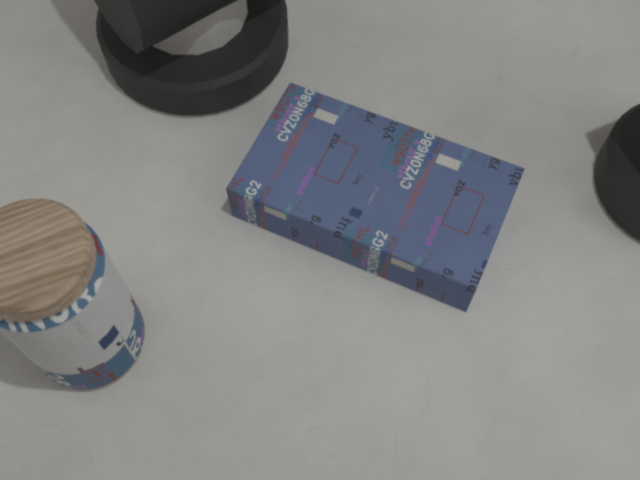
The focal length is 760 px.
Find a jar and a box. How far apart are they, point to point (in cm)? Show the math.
Jar: pixel (64, 296), depth ≈ 35.7 cm
Box: pixel (375, 194), depth ≈ 47.8 cm
Offset across the image ≈ 16.4 cm
Depth offset = 47.8 - 35.7 = 12.1 cm
Distance = √(offset across the image² + depth offset²) = √(16.4² + 12.1²) = 20.4 cm
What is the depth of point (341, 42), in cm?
58.3
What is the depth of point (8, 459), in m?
0.439
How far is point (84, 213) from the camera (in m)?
0.514
